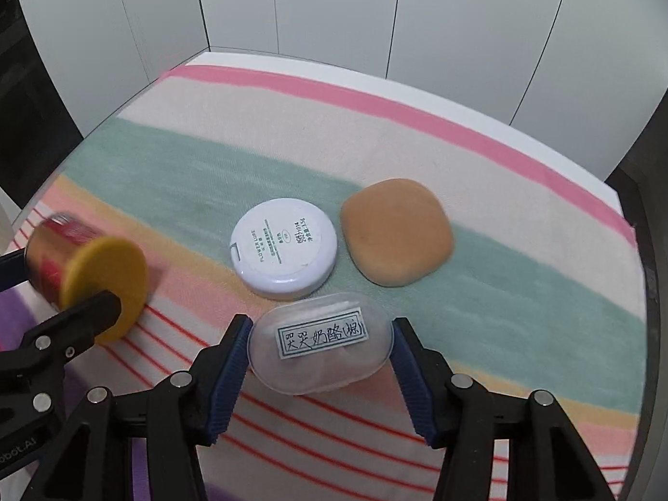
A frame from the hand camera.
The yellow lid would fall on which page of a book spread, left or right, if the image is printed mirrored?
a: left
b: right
b
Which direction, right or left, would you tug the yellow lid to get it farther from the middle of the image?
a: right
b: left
b
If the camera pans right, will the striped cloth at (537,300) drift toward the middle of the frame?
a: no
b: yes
b
